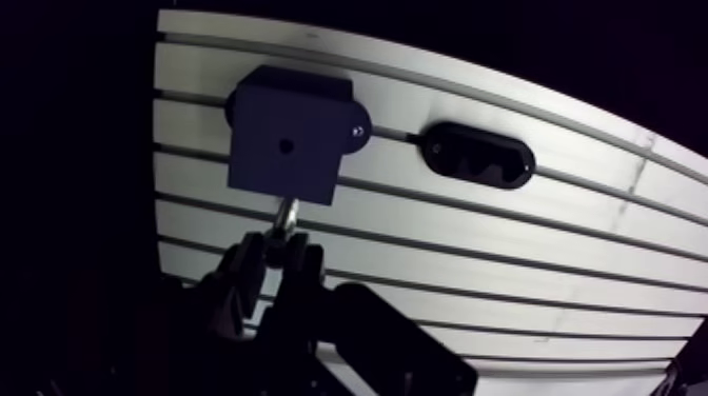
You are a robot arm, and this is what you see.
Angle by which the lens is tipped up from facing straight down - 27 deg
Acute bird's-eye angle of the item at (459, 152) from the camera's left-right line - 6 deg
